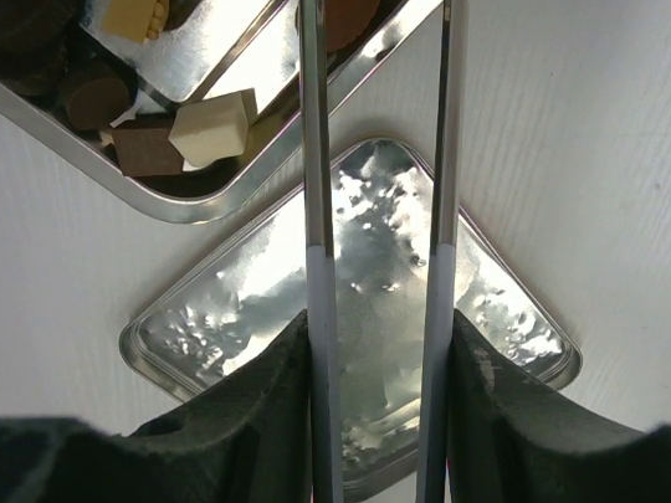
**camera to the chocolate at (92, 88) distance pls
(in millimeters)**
197 mm

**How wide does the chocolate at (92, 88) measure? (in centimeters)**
2.4 cm

